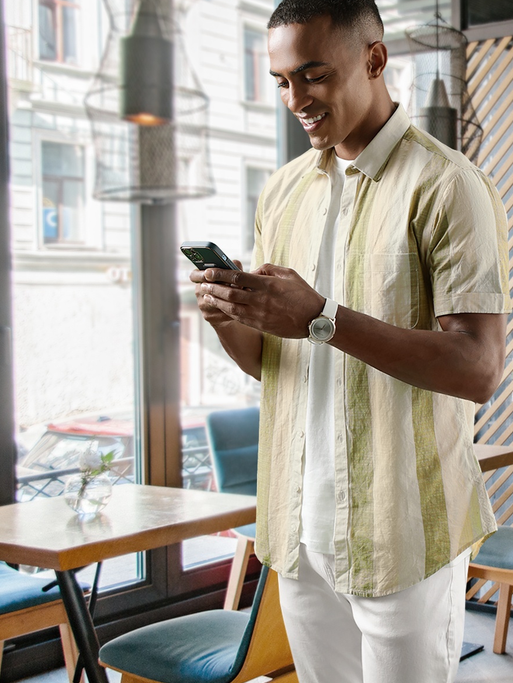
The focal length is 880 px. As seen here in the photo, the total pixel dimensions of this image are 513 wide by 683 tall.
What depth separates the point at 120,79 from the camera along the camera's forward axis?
284 cm

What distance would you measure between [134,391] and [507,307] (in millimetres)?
2634

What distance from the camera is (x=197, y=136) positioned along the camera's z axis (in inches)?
123

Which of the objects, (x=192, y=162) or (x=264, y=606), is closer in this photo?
(x=264, y=606)

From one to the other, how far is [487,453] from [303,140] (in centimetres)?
193

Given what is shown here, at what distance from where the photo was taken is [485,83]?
3883 mm

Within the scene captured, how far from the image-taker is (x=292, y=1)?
4.37 ft

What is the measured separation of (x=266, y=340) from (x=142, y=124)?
1638 mm

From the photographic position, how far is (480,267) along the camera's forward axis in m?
1.22

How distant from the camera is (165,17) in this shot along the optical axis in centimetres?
279

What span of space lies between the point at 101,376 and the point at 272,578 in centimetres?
199

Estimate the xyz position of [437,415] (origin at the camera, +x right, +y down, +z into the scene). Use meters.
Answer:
(0.27, 0.11, 1.30)

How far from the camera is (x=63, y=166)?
3431mm

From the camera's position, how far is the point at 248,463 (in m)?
3.71

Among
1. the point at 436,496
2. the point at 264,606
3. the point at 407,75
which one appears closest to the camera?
the point at 436,496

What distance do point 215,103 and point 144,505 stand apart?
7.09 ft

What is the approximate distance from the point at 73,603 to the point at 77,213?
1.72 meters

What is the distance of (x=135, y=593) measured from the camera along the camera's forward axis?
3.59 meters

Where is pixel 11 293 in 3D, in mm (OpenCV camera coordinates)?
(-883, -172, 3186)

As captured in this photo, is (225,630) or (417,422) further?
(225,630)

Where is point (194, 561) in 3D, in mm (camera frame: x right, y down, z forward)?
(-270, 966, 3884)

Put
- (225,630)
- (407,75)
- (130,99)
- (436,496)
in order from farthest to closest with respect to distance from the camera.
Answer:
(407,75) > (130,99) > (225,630) > (436,496)

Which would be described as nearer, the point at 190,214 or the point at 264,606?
the point at 264,606
